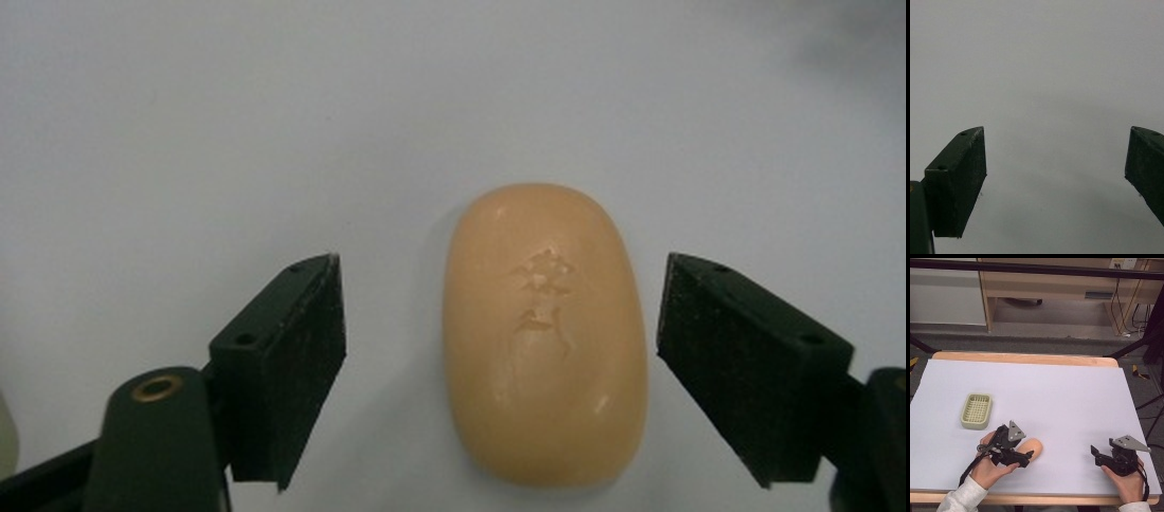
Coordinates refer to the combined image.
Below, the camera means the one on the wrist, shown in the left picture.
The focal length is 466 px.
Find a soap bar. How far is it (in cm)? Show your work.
Location: (545, 338)
Endpoints: (444, 336), (644, 336)
Apparent size = 644 − 444 = 200 px
Real size ≈ 5.7 cm
Depth = focal length × real size ÷ apparent size = 466 × 5.7 ÷ 200 = 13.3 cm
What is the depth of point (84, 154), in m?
0.193
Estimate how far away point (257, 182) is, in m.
0.183
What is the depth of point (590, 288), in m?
0.132
